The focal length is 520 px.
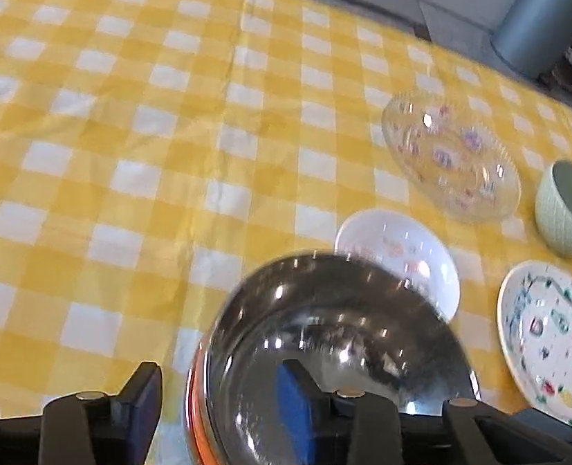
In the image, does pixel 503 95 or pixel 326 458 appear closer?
pixel 326 458

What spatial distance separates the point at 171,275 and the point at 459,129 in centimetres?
32.8

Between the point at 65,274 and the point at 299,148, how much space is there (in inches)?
8.00

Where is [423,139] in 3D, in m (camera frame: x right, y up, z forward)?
(0.126, 0.084, 0.455)

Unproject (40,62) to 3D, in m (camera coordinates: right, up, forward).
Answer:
(-0.193, 0.139, 0.366)

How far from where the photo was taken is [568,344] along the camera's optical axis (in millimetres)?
374

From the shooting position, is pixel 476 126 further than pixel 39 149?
Yes

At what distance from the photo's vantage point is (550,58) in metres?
1.53

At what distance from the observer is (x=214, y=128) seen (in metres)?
0.38

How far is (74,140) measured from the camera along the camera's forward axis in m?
0.33

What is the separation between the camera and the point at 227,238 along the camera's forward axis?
32.8cm

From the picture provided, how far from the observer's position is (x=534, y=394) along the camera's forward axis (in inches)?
12.99

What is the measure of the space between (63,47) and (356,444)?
40.6cm

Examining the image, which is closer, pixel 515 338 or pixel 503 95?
pixel 515 338

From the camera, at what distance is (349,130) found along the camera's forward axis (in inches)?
16.92

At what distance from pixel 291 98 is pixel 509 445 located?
380 mm

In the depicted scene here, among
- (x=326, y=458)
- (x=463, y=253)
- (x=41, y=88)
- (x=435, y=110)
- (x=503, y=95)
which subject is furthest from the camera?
(x=503, y=95)

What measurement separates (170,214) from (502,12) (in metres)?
1.74

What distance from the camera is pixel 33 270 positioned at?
271 mm

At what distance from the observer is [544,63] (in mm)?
1539

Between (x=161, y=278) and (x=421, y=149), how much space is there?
265 millimetres

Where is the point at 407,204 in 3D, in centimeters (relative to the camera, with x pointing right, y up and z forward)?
(9.7, 2.2, 40.4)

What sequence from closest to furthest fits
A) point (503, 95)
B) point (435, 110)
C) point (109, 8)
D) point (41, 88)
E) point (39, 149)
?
point (39, 149) < point (41, 88) < point (109, 8) < point (435, 110) < point (503, 95)
